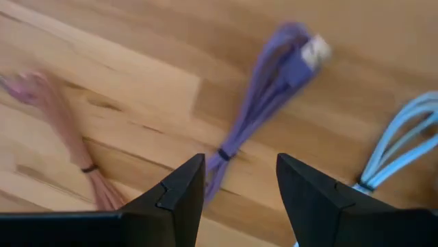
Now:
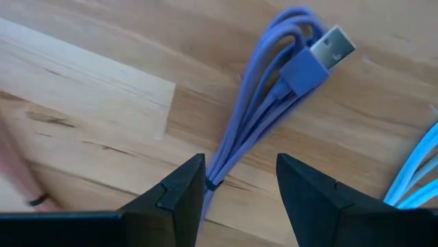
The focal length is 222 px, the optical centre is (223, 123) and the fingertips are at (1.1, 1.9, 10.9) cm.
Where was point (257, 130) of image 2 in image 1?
[261, 114]
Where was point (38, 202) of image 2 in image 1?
[88, 170]
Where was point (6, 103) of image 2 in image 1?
[70, 91]
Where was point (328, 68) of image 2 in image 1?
[313, 68]
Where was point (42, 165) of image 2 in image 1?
[94, 140]
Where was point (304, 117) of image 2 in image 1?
[298, 104]
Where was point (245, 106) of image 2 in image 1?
[253, 96]
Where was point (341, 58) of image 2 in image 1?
[323, 60]
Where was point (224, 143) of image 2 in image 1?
[237, 123]
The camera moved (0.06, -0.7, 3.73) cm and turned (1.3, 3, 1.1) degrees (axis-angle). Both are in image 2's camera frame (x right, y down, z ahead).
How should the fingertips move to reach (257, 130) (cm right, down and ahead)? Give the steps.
Same point in image 1: (261, 114)
Lens distortion: small
With the camera's turn undone = (261, 114) rotated by (-1.3, -3, -1.1) degrees = (249, 118)
Disparity in y = 118 - 130 = -12 px
Pixels from centre = 118 - 123 = -5 px
Depth = (focal length * move down - pixels from centre * move ahead) / disparity = (222 * (-0.7) - (-5) * 3.73) / (-12) = (-155.4 - (-18.65)) / (-12) = -136.75 / (-12) = 11.4 cm
Right of the camera = (x - centre x) * depth / focal length = (257 - 223) * 11.4 / 222 = 1.7 cm
Down from the camera = (y - centre y) * depth / focal length = (130 - 123) * 11.4 / 222 = 0.4 cm
Offset = (right, down, depth) - fingertips = (1.7, 0.4, 11.4) - (1.1, 1.9, 10.9) = (0.6, -1.5, 0.5) cm
Between the fingers? maybe
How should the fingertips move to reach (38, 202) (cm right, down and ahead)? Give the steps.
Same point in image 1: (88, 170)
Lens distortion: small
With the camera's turn undone = (88, 170) rotated by (-1.3, -3, -1.1) degrees = (72, 180)
Disparity in x = 72 - 38 = 34 px
Pixels from centre = 72 - 223 = -151 px
Depth = (focal length * move right - pixels from centre * move ahead) / disparity = (222 * 0.06 - (-151) * 3.73) / 34 = (13.32 - (-563.23)) / 34 = 576.55 / 34 = 17.0 cm
Right of the camera ≈ -14.4 cm
Down from the camera ≈ 6.0 cm
Offset = (right, down, depth) - fingertips = (-14.4, 6.0, 17.0) - (1.1, 1.9, 10.9) = (-15.5, 4.1, 6.1) cm
Between the fingers? no
